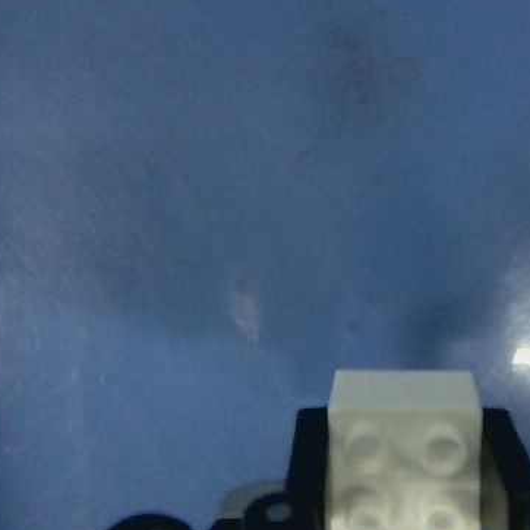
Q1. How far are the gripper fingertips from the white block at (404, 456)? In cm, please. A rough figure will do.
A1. 2 centimetres.

